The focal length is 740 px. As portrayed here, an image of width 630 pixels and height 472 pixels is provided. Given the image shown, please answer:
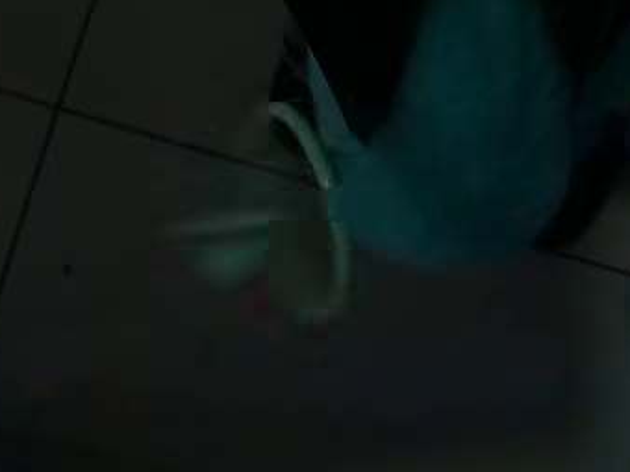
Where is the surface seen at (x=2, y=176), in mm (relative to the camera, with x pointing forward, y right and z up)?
(660, -268, 52)

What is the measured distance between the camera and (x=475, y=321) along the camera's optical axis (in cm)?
66.7

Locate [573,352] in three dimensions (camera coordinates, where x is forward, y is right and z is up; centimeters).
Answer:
(67.0, 24.3, -11.0)

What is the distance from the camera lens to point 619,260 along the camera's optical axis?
26.30 inches

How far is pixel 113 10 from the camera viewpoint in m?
0.654

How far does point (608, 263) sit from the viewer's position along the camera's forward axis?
66.8 centimetres

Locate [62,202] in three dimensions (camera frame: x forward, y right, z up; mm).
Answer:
(660, -218, 29)

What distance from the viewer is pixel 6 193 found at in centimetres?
66.1

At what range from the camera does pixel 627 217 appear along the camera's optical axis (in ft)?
2.189

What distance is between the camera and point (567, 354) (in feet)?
2.198

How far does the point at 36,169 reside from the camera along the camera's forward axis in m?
0.660

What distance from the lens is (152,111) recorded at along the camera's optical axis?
0.655 meters
